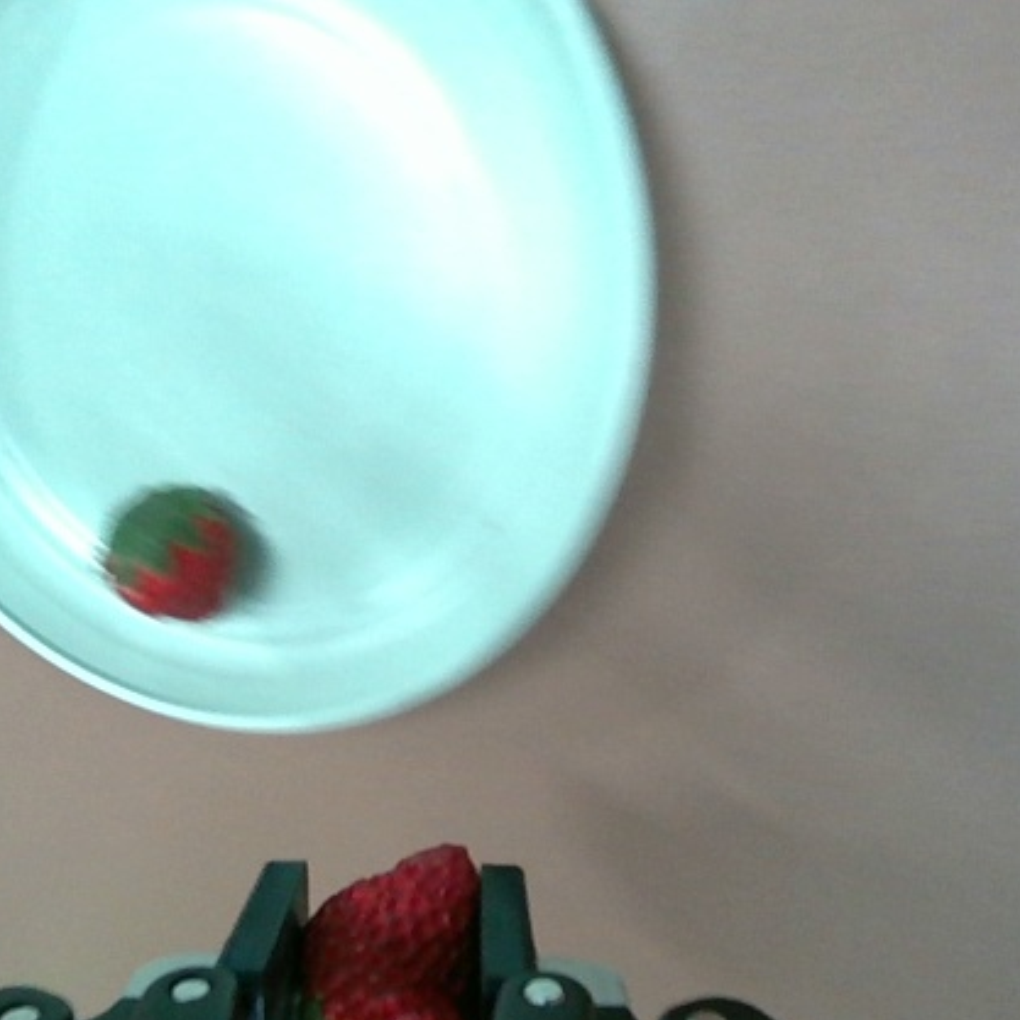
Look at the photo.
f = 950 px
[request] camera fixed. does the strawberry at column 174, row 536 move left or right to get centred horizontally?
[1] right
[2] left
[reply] 1
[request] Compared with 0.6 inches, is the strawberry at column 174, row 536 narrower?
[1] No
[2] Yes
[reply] 1
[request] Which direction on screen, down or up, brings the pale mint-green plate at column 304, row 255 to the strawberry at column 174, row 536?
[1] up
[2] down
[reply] 2
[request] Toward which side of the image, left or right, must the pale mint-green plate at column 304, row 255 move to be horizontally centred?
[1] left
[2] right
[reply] 2
